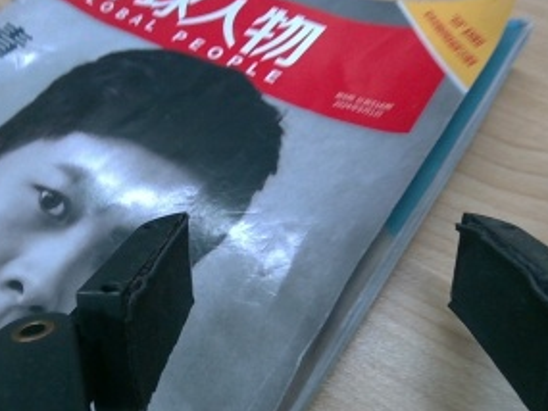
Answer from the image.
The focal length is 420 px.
Relative to the camera, pixel [6, 75] is deeper than pixel [172, 304] by 9.3 cm.
The segment joining pixel [447, 177] and pixel [535, 402] has a length of 7.6 cm.
In camera coordinates, pixel [325, 306] has a depth of 10.9 cm.
The distance between the lens and pixel [535, 402] is 6.6 cm.
A straight line from pixel [149, 81] to pixel [172, 304] would be 10.7 cm long.
From the viewpoint of this photo, pixel [447, 177] is 12.9 cm away.
